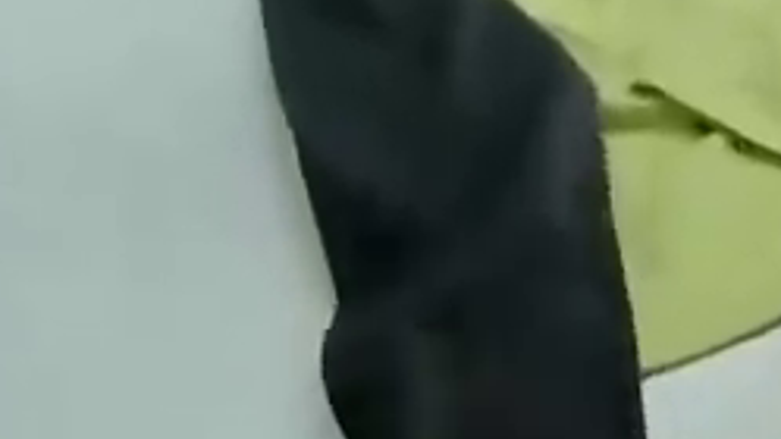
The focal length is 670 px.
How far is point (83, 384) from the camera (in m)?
0.168
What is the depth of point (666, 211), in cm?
21.1
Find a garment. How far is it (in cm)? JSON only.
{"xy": [481, 346], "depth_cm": 16.5}
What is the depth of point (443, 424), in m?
0.150
